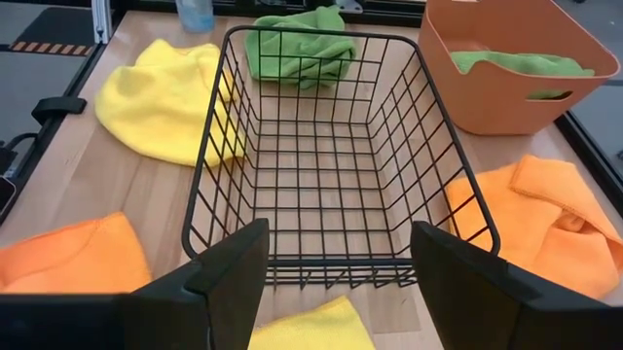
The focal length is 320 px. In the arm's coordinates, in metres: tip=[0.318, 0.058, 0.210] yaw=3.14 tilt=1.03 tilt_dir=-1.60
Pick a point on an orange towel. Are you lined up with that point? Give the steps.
Orange towel: pixel (561, 241)
Where the gripper would land if lowered straight down: (316, 347)
Offset right in the picture ~ 0.254 m
Offset up in the picture ~ 0.094 m
Picture right, in the arm's axes = (cos(yaw), sin(yaw)) = (cos(3.14), sin(3.14)) = (-1.000, 0.002)
Picture up, in the arm's axes = (-sin(yaw), cos(yaw)) = (-0.002, -1.000)
Move = offset right * picture right + offset up * picture up = 0.254 * (-1.000, 0.002) + 0.094 * (-0.002, -1.000) = (-0.254, -0.093) m
New position = tip + move = (0.318, 0.058) + (-0.254, -0.093) = (0.064, -0.035) m
Distance to move = sqrt((-0.254)**2 + (-0.093)**2) = 0.270 m
Lined up (within 0.02 m)? 0.270 >= 0.02, so no
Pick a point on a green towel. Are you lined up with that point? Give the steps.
Green towel: pixel (312, 47)
Where the gripper would land if lowered straight down: (316, 347)
Offset right in the picture ~ -0.006 m
Offset up in the picture ~ 0.379 m
Picture right, in the arm's axes = (cos(yaw), sin(yaw)) = (cos(3.14), sin(3.14)) = (-1.000, 0.002)
Picture up, in the arm's axes = (-sin(yaw), cos(yaw)) = (-0.002, -1.000)
Move = offset right * picture right + offset up * picture up = -0.006 * (-1.000, 0.002) + 0.379 * (-0.002, -1.000) = (0.005, -0.379) m
New position = tip + move = (0.318, 0.058) + (0.005, -0.379) = (0.323, -0.321) m
Distance to move = sqrt(0.005**2 + (-0.379)**2) = 0.379 m
Lined up (within 0.02 m)? 0.379 >= 0.02, so no
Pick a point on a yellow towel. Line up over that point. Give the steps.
Yellow towel: pixel (152, 98)
Where the gripper would land if lowered straight down: (316, 347)
Offset right in the picture ~ -0.198 m
Offset up in the picture ~ 0.255 m
Picture right, in the arm's axes = (cos(yaw), sin(yaw)) = (cos(3.14), sin(3.14)) = (-1.000, 0.002)
Picture up, in the arm's axes = (-sin(yaw), cos(yaw)) = (-0.002, -1.000)
Move = offset right * picture right + offset up * picture up = -0.198 * (-1.000, 0.002) + 0.255 * (-0.002, -1.000) = (0.197, -0.255) m
New position = tip + move = (0.318, 0.058) + (0.197, -0.255) = (0.515, -0.197) m
Distance to move = sqrt(0.197**2 + (-0.255)**2) = 0.322 m
Lined up to begin with (within 0.02 m)? 0.322 >= 0.02, so no
